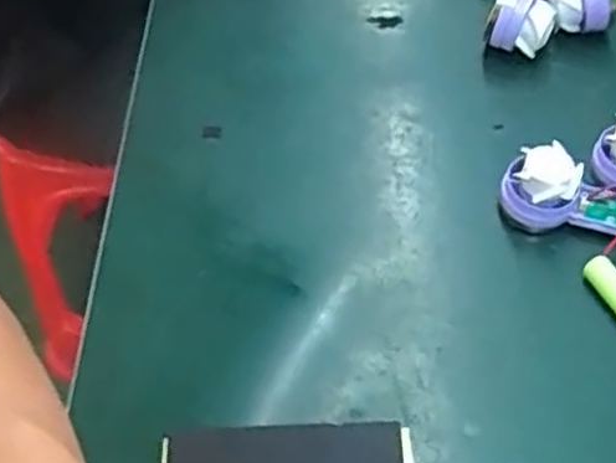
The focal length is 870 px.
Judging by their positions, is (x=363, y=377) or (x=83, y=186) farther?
(x=83, y=186)

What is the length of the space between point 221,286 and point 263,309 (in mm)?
26

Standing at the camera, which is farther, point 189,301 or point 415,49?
point 415,49

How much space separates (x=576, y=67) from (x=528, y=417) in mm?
252

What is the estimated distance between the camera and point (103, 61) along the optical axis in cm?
73.9

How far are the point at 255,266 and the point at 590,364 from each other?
17.4 cm

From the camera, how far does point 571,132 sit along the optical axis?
0.503 m

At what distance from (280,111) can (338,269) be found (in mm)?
135

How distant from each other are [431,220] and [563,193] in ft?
0.244

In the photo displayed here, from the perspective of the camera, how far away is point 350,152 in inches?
20.39

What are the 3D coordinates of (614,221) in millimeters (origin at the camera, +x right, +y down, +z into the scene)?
(162, -5, 448)

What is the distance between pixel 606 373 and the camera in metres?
0.402

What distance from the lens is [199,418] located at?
39.5 centimetres

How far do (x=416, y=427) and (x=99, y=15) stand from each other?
0.465m

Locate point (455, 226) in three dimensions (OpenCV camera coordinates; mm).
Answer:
(82, -3, 475)

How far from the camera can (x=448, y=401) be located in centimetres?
40.0

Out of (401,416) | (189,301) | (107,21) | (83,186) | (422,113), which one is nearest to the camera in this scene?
(401,416)

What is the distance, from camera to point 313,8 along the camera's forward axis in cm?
60.6

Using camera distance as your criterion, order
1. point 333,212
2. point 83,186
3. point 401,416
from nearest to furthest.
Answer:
point 401,416
point 333,212
point 83,186

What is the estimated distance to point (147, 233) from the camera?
463mm

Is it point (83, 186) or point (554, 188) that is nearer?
point (554, 188)

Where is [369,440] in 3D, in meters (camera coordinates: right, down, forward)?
(0.028, 0.093, 0.386)

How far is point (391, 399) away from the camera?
403 mm
